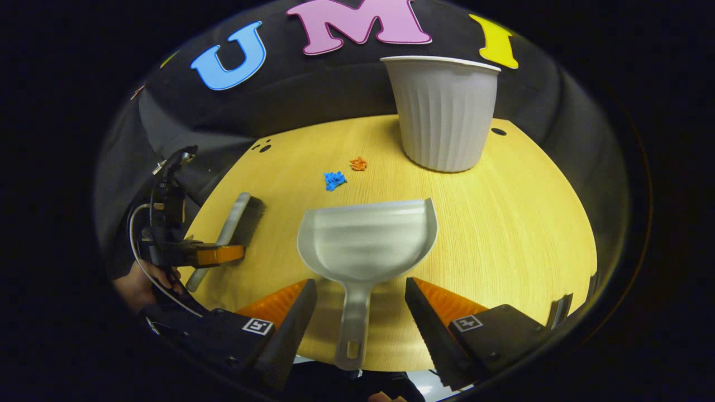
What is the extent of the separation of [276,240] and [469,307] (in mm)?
320

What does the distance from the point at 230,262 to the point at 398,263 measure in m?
0.34

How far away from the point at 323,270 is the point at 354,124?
50.8 centimetres

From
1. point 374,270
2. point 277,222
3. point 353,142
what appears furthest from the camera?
point 353,142

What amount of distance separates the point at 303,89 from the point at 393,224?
0.53 meters

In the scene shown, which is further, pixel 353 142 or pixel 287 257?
pixel 353 142

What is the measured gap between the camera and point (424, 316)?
9.1cm

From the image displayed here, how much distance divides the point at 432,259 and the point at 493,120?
61.1 cm

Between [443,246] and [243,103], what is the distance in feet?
2.47

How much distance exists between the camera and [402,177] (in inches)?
13.55

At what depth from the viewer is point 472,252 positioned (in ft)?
0.71

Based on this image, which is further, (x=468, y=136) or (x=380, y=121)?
(x=380, y=121)

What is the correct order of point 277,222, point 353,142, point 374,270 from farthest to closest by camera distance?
1. point 353,142
2. point 277,222
3. point 374,270

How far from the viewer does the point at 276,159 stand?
486 mm

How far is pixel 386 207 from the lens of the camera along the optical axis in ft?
0.93

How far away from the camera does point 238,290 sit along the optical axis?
9.72 inches

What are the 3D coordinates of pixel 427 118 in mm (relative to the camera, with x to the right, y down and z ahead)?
(107, -154, 235)

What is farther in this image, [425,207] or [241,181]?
[241,181]

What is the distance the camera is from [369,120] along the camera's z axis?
533 mm

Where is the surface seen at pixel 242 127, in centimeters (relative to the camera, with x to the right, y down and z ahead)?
(-46.8, -35.9, 54.3)

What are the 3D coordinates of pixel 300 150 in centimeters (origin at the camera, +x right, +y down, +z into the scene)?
(-17.2, -18.6, 49.0)

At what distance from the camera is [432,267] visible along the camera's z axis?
0.22 metres

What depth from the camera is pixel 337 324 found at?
193mm
